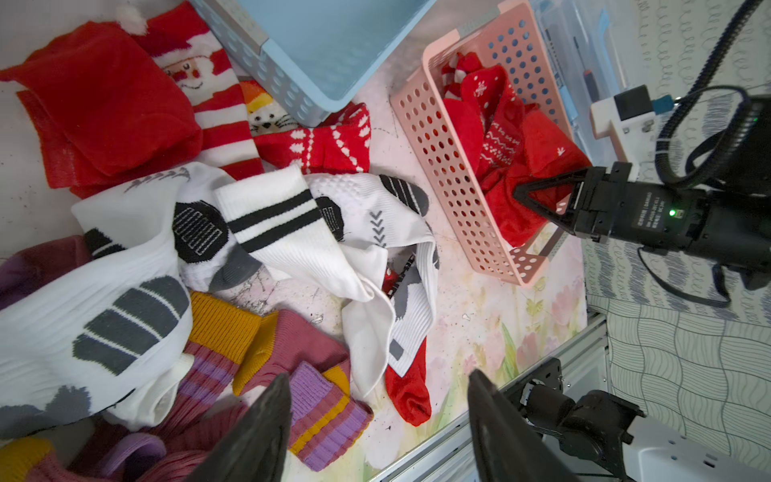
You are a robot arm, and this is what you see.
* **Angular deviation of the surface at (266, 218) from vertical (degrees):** 69
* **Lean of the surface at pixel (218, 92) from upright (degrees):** 64
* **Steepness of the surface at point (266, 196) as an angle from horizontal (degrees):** 6
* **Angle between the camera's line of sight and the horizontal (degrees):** 60
